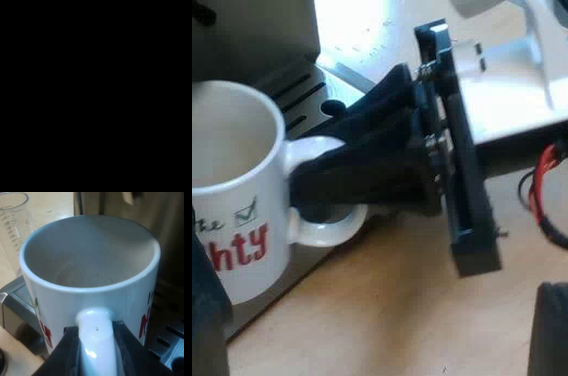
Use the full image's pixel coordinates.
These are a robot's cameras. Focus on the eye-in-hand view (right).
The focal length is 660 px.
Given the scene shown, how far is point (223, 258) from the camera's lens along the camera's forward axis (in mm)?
327

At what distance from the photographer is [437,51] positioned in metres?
0.329

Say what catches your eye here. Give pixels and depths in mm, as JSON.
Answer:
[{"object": "bench", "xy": [417, 349], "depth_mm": 413}]

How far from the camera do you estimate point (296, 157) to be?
32.5cm

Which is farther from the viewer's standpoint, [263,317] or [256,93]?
[263,317]

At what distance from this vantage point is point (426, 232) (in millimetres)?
478

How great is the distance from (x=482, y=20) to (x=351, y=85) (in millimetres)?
235

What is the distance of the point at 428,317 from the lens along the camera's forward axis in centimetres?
43.0

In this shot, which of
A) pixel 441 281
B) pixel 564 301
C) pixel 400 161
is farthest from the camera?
pixel 441 281

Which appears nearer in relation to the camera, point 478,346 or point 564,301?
point 564,301

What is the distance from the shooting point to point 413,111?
31.1cm

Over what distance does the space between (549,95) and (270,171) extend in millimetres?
132

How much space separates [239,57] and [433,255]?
7.61 inches

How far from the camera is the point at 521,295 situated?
44.8cm

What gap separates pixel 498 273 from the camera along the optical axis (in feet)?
1.505

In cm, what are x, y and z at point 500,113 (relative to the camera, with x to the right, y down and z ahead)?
(5.6, -3.4, 30.6)

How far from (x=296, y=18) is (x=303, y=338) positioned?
0.756 feet

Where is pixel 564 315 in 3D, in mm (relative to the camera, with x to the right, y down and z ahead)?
(28, 20, 103)
